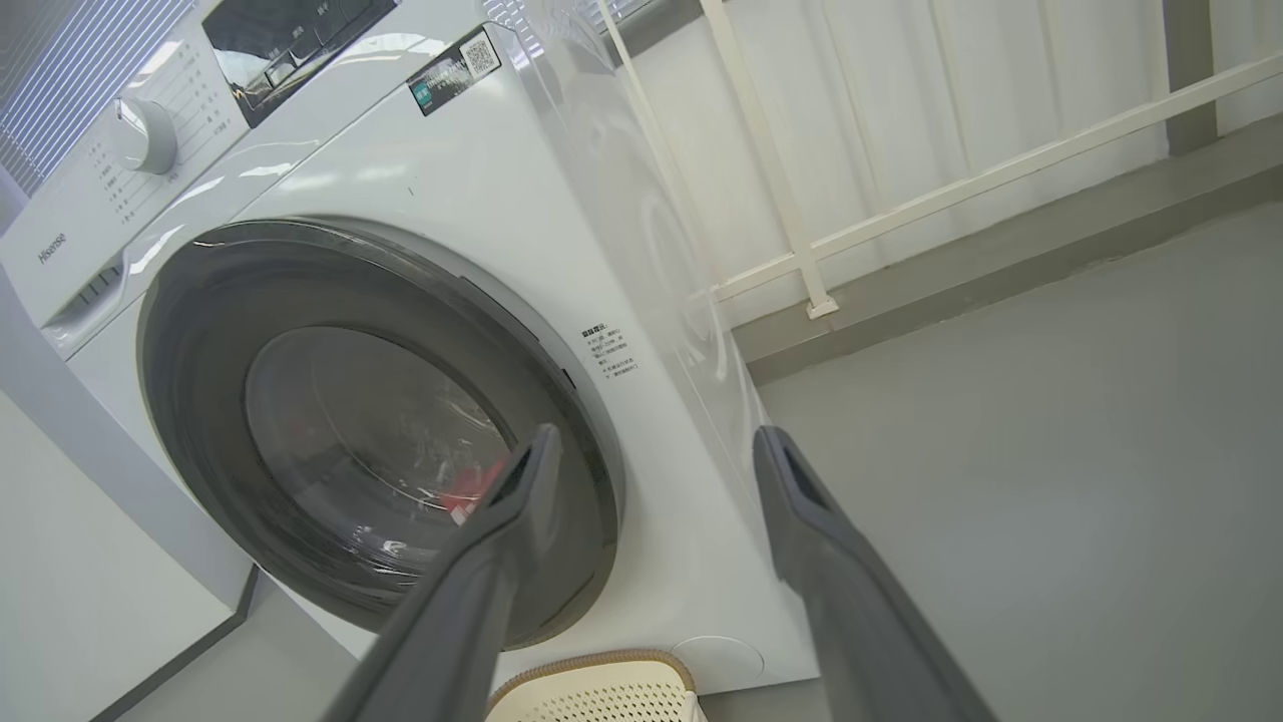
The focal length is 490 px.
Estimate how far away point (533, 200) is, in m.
0.348
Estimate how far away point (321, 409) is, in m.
0.567
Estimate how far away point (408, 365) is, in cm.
52.3
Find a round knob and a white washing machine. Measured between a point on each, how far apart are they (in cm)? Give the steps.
Round knob: pixel (144, 138), depth: about 35.8 cm
White washing machine: pixel (349, 262), depth: about 34.2 cm
Gap across the image: about 20.4 cm
Depth gap = 35.8 - 34.2 = 1.6 cm
Distance = sqrt(gap across the image^2 + depth gap^2) = sqrt(20.4^2 + 1.6^2) = 20.5 cm
